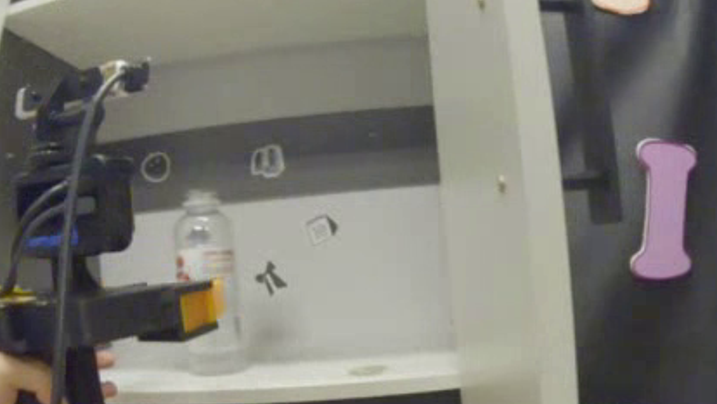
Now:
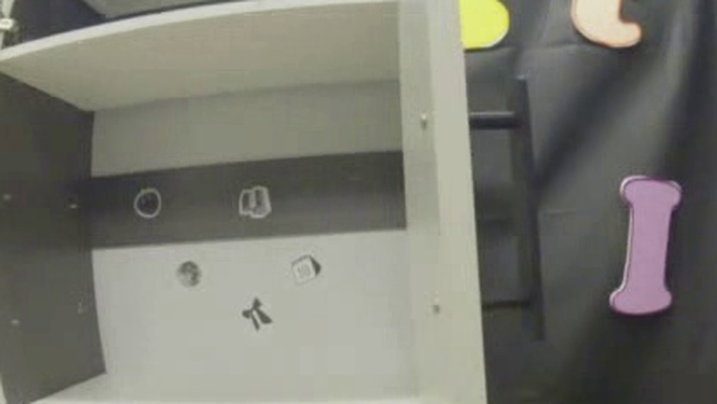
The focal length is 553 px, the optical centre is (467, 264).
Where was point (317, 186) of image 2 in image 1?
[333, 144]
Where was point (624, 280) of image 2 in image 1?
[643, 243]
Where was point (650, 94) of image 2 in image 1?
[661, 60]
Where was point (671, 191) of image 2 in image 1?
[687, 154]
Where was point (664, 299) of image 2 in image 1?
[684, 263]
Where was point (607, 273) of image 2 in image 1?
[626, 236]
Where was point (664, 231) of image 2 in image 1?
[681, 194]
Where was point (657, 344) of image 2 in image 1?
[679, 309]
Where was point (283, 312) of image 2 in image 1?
[298, 275]
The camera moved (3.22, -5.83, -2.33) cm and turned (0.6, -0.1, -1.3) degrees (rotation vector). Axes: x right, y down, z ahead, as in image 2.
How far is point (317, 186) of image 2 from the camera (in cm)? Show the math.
Match in image 1: (333, 144)
Lens distortion: too large to triangulate
Depth: about 74.2 cm
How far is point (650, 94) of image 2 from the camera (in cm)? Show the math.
Match in image 1: (661, 60)
Lens distortion: too large to triangulate
Depth: about 102.5 cm
